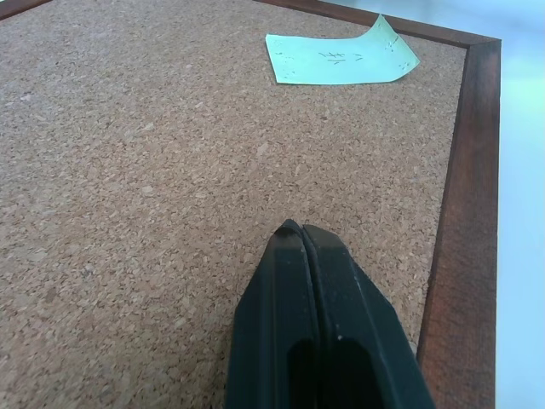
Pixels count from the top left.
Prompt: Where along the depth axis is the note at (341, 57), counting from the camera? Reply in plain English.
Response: Maybe 18.3 cm.

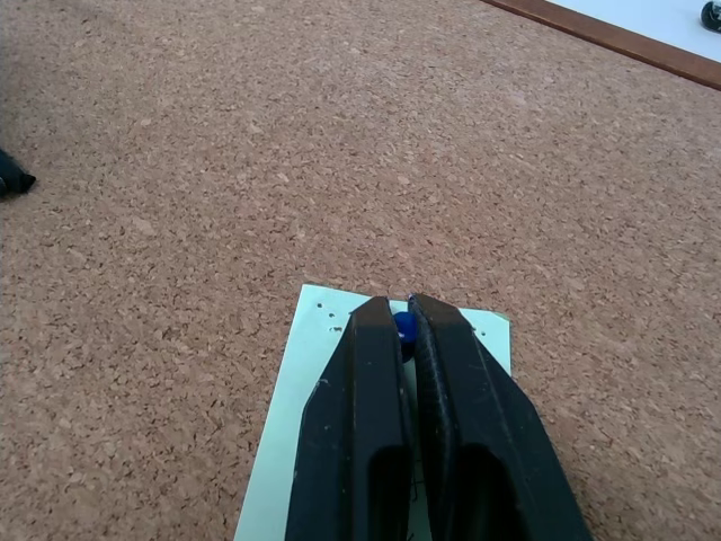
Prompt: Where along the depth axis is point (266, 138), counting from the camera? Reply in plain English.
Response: Maybe 14.0 cm.

